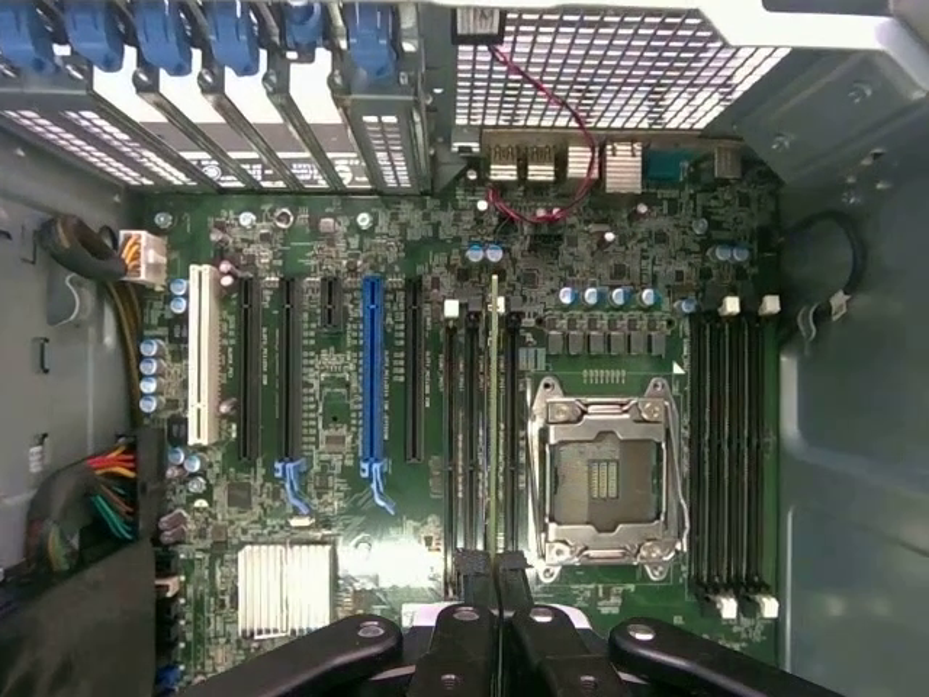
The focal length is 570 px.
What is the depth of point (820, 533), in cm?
26.5
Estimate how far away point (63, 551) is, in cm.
21.7
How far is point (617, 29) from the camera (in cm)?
17.7
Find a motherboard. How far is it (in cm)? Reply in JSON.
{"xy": [398, 384], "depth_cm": 28.9}
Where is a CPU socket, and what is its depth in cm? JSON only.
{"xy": [604, 453], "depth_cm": 28.9}
